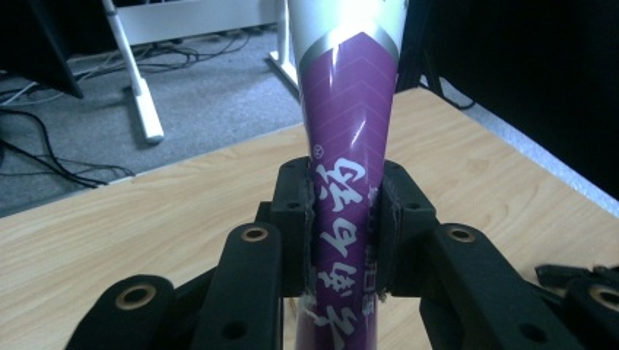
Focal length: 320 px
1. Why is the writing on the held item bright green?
The large writing on it is actually white or silvery, not green.
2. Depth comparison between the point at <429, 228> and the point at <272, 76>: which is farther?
point at <272, 76>
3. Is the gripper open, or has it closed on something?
Closed around an object
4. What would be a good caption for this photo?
A black robotic gripper holds a shiny container above a light wooden surface.
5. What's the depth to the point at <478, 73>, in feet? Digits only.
4.2
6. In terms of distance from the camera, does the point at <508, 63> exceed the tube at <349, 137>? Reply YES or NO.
YES
